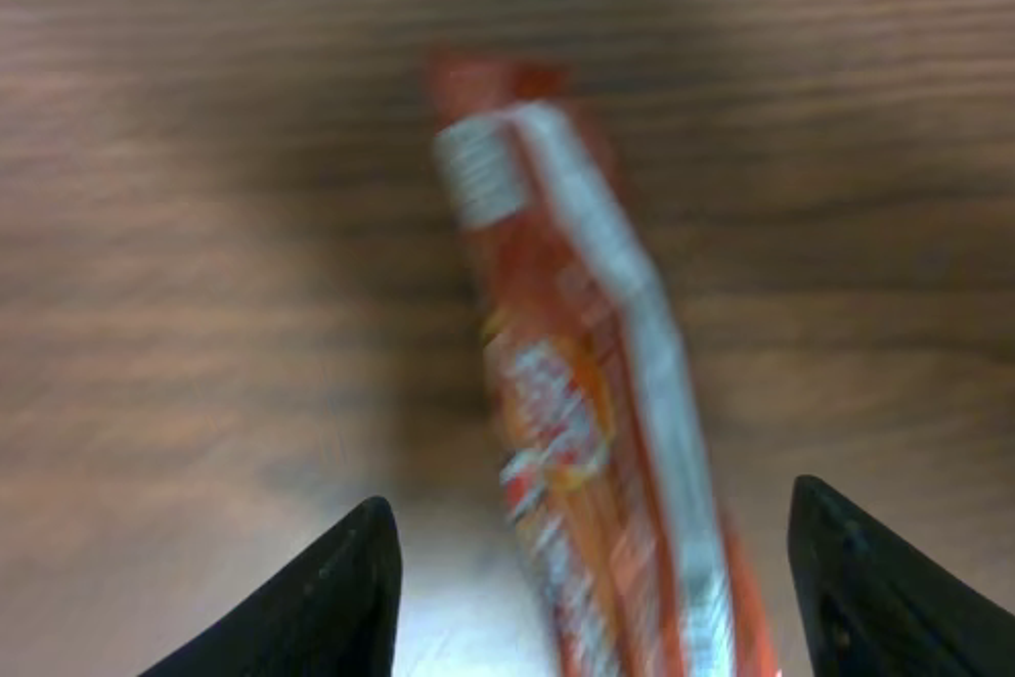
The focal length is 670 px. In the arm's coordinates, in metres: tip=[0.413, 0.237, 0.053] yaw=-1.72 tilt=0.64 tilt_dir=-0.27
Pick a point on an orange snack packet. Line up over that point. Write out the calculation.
Orange snack packet: pixel (625, 536)
Spot straight below the gripper: (551, 511)
Offset right in the image ~ 0.017 m
Offset up in the image ~ -0.006 m
Image right, in the arm's axes = (cos(yaw), sin(yaw)) = (cos(-1.72), sin(-1.72)) = (-0.149, -0.989)
Image up, in the arm's axes = (-sin(yaw), cos(yaw)) = (0.989, -0.149)
Move = offset right * image right + offset up * image up = 0.017 * (-0.149, -0.989) + (-0.006) * (0.989, -0.149) = (-0.008, -0.016) m
Goal = tip + move = (0.413, 0.237) + (-0.008, -0.016) = (0.405, 0.221) m
Distance to move = sqrt((-0.008)**2 + (-0.016)**2) = 0.018 m
Already lined up (within 0.02 m)? 0.018 < 0.02, so yes
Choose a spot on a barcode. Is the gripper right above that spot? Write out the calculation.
Barcode: pixel (473, 156)
Spot straight below the gripper: (551, 511)
Offset right in the image ~ -0.021 m
Offset up in the image ~ 0.085 m
Image right, in the arm's axes = (cos(yaw), sin(yaw)) = (cos(-1.72), sin(-1.72)) = (-0.149, -0.989)
Image up, in the arm's axes = (-sin(yaw), cos(yaw)) = (0.989, -0.149)
Move = offset right * image right + offset up * image up = -0.021 * (-0.149, -0.989) + 0.085 * (0.989, -0.149) = (0.087, 0.008) m
Goal = tip + move = (0.413, 0.237) + (0.087, 0.008) = (0.500, 0.245) m
Distance to move = sqrt(0.087**2 + 0.008**2) = 0.087 m
Lined up (within 0.02 m)? 0.087 >= 0.02, so no
